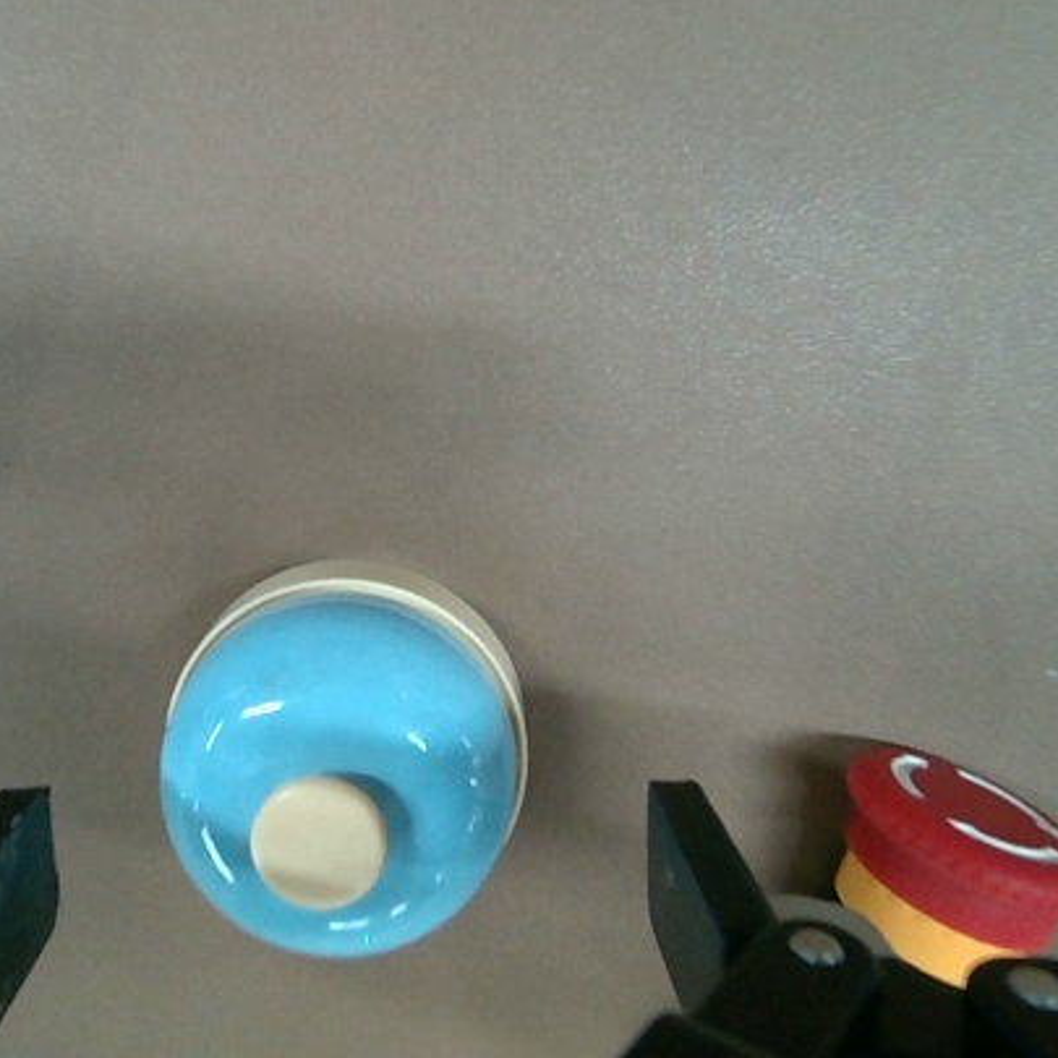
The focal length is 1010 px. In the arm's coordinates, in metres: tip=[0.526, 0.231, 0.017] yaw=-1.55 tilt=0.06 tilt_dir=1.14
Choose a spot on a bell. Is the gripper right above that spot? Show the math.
Bell: pixel (343, 777)
Going straight down, the gripper lands at: (349, 803)
Gap right in the picture ≈ 0.001 m
Gap up in the picture ≈ 0.012 m
Picture right, in the arm's axes = (cos(yaw), sin(yaw)) = (cos(-1.55), sin(-1.55)) = (0.021, -1.000)
Picture up, in the arm's axes = (-sin(yaw), cos(yaw)) = (1.000, 0.021)
Move = gap right · picture right + gap up · picture up = 0.001 · (0.021, -1.000) + 0.012 · (1.000, 0.021) = (0.012, -0.001) m
Target = tip + move = (0.526, 0.231) + (0.012, -0.001) = (0.538, 0.230) m
Length of the move = √(0.012² + (-0.001)²) = 0.012 m
Lined up (within 0.02 m)? 0.012 < 0.02, so yes
